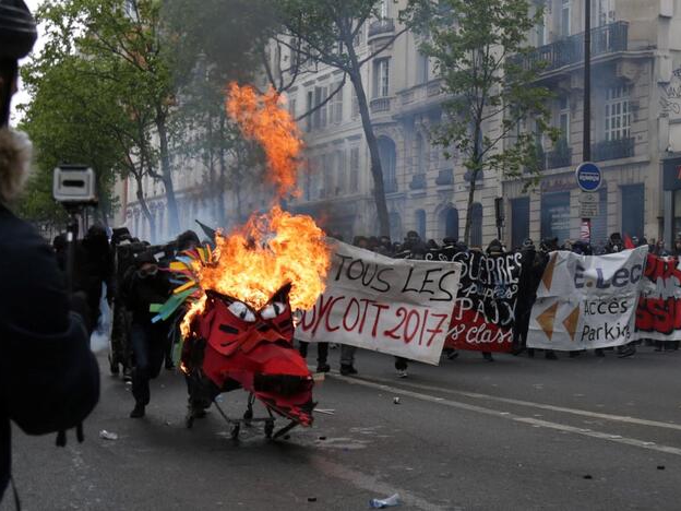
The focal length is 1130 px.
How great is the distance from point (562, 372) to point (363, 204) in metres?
31.9

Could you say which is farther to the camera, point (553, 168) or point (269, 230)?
point (553, 168)

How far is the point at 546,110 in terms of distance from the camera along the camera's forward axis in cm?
2973

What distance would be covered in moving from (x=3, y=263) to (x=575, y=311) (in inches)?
623

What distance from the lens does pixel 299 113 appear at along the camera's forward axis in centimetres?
5099

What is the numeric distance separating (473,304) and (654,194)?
713 inches

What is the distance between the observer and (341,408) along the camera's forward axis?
35.2 feet

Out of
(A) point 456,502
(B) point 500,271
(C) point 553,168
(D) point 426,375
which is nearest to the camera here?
(A) point 456,502

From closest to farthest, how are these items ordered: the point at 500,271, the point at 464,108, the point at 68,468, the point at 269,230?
the point at 68,468
the point at 269,230
the point at 500,271
the point at 464,108

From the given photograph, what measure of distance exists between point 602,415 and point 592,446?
6.04 feet

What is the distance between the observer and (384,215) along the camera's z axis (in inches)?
1341

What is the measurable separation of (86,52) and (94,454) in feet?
132

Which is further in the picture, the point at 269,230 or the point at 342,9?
the point at 342,9

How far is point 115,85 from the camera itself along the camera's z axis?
46.2 metres

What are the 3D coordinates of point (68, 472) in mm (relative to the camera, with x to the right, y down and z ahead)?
(-1825, 1453, 7634)

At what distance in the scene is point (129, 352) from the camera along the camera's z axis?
13598 millimetres

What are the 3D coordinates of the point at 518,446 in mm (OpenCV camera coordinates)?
(1338, 1428, 8429)

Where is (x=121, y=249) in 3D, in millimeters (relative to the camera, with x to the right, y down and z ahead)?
(-2740, -75, 14246)

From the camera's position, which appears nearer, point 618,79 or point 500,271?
point 500,271

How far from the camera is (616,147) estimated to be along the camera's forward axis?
34.7 m

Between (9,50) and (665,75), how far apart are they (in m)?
33.7

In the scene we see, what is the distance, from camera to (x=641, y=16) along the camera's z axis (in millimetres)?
34186

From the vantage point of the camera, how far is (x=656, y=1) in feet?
111
